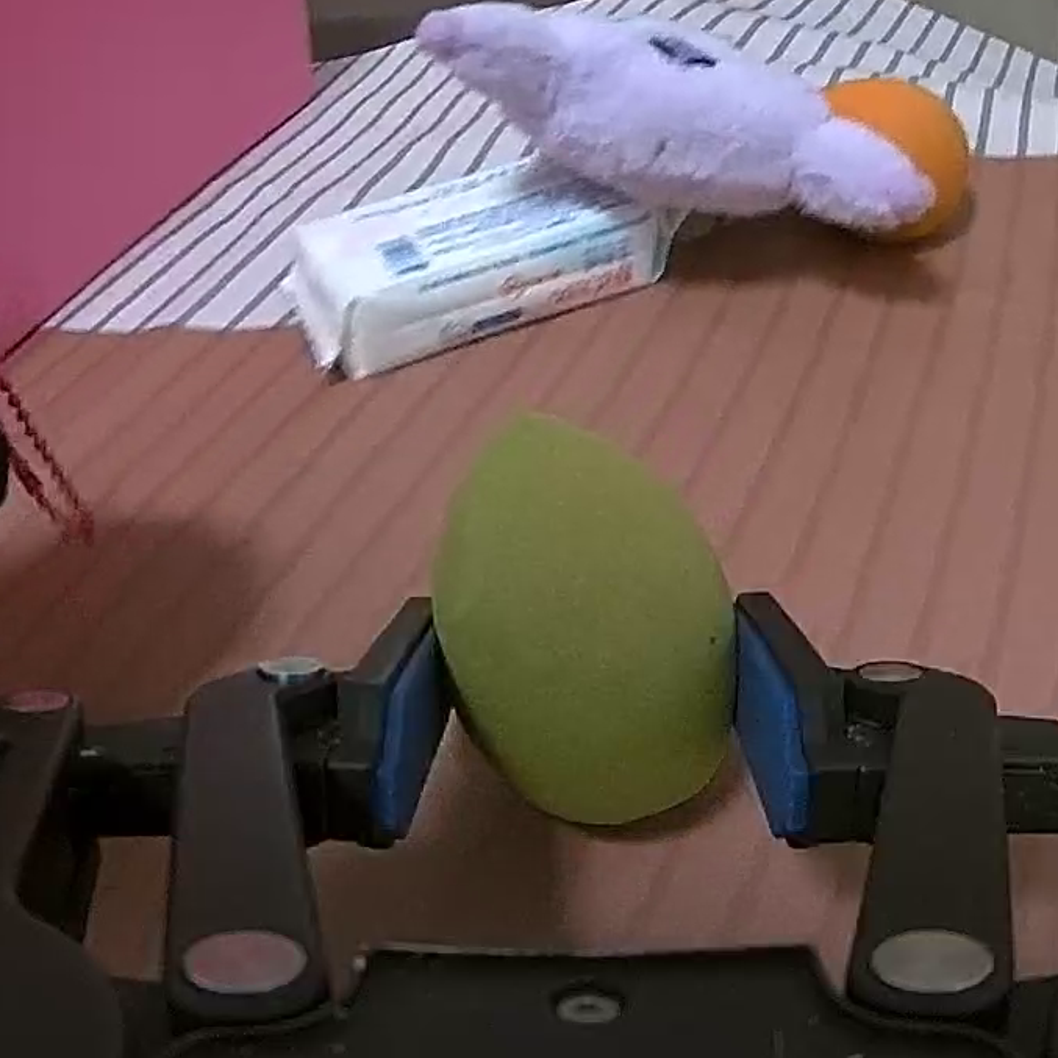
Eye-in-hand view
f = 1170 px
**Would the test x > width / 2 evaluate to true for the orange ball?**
yes

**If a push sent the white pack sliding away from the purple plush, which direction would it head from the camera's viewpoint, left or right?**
left

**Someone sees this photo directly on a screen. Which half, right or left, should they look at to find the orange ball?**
right

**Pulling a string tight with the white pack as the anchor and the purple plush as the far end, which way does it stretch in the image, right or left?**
right

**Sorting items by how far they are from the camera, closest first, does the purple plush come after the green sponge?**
yes

